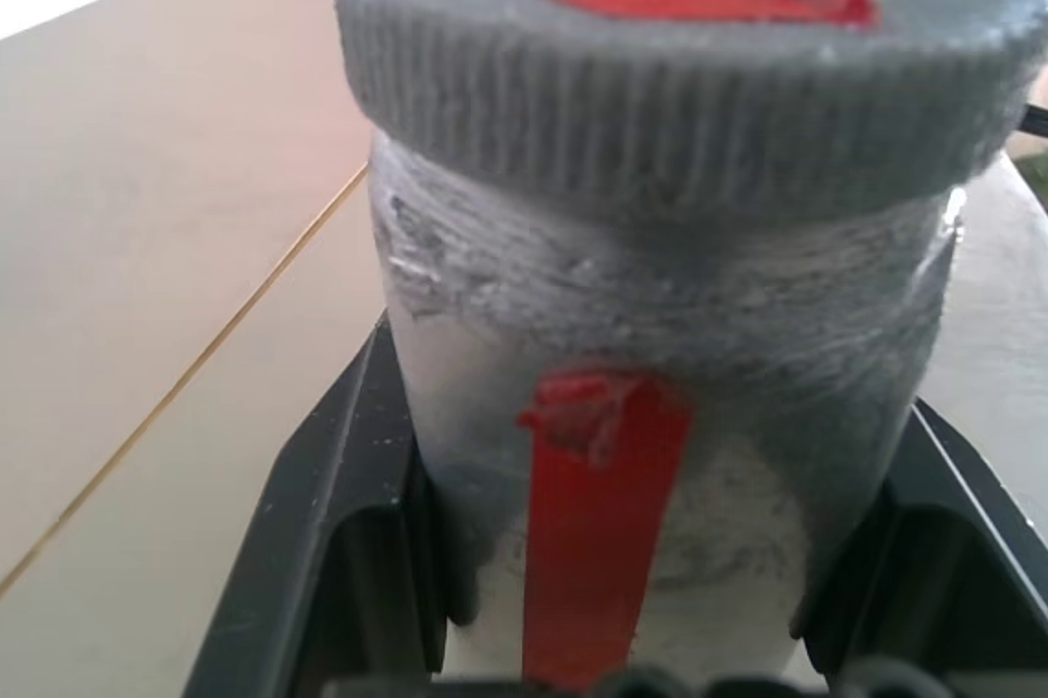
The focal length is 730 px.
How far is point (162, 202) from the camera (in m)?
0.41
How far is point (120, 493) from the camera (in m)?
0.25
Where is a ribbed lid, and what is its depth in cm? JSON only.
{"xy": [784, 123], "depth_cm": 4.6}
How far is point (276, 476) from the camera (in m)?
0.06
